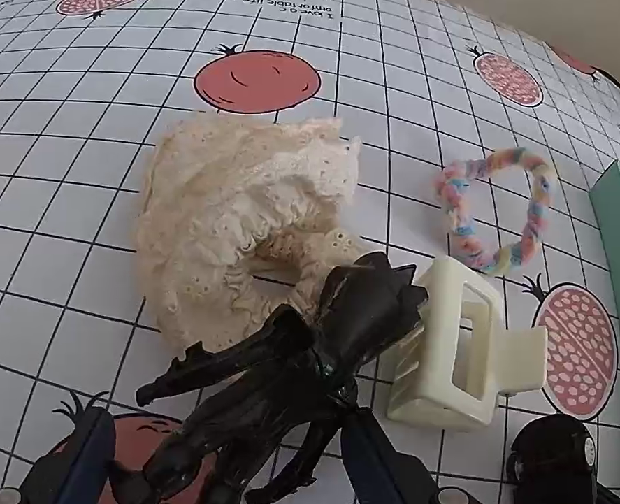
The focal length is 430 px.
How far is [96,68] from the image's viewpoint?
21.8 cm

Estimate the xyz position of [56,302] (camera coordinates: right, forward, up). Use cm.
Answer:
(-9.3, 13.9, -1.7)

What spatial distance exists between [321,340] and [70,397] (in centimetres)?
8.8

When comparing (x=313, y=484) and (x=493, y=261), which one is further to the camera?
(x=493, y=261)

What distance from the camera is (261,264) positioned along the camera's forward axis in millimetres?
147

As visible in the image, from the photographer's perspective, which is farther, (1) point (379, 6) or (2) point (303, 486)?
(1) point (379, 6)

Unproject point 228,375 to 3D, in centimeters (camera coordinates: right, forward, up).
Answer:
(-1.9, 9.7, -2.9)

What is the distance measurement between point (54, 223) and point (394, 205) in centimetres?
14.8

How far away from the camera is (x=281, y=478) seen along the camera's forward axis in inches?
4.43

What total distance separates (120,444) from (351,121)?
0.184 metres

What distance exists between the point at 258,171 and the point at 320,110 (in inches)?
4.65

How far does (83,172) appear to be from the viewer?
0.174 m

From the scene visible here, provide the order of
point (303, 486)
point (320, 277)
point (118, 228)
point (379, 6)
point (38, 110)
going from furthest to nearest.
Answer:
1. point (379, 6)
2. point (38, 110)
3. point (118, 228)
4. point (320, 277)
5. point (303, 486)

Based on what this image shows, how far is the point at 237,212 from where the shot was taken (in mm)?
124

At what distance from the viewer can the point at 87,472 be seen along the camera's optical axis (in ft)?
0.241

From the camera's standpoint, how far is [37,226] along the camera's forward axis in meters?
0.155

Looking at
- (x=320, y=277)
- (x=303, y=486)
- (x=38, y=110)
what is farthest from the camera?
(x=38, y=110)

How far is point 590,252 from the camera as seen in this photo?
0.680 ft

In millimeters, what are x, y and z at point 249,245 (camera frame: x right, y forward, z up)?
(-19, 131, 2)

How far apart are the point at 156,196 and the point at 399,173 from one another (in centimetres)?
12.3

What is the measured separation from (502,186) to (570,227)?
0.158ft

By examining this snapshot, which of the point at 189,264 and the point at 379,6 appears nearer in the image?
the point at 189,264

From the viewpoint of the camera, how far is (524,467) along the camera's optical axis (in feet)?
0.424
